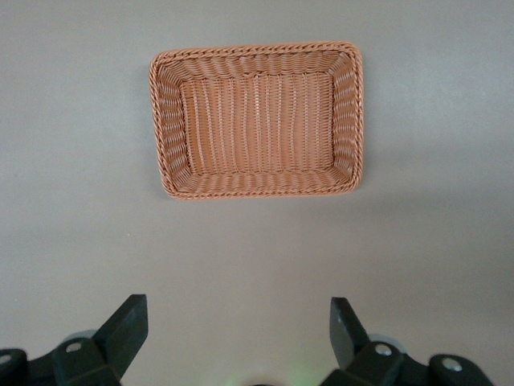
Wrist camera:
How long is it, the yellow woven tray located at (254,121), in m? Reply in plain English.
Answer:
Along its longest axis, the yellow woven tray located at (254,121) measures 0.344 m.
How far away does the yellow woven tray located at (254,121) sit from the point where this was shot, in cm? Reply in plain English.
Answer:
Relative to the camera, the yellow woven tray located at (254,121) sits at a depth of 57.2 cm.
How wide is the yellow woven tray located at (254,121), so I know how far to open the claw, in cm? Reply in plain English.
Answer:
From the image, the width of the yellow woven tray located at (254,121) is estimated at 24.2 cm.
